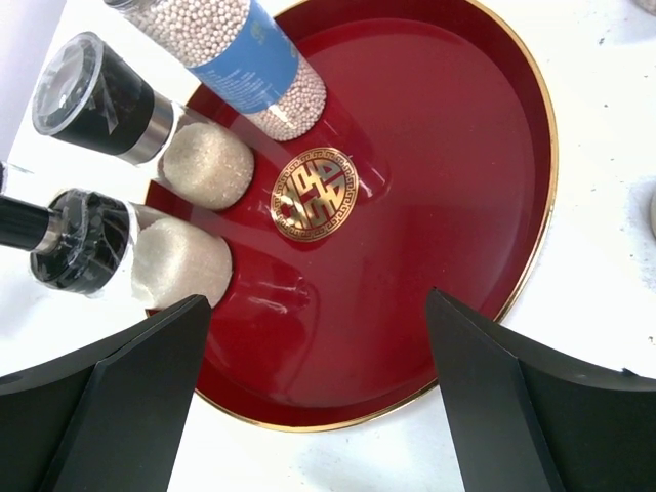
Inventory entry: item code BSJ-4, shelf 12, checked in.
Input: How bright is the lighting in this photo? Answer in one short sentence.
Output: The lighting is bright, with the white surface looking washed out in places.
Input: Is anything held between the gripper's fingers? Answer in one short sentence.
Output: No, the gripper is open and isn't holding anything.
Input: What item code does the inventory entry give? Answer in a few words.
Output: Item code BSJ-4
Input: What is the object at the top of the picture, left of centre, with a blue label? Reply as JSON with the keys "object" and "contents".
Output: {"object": "clear container", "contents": "small pale round beads"}
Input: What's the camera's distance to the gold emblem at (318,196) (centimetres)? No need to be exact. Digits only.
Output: 28
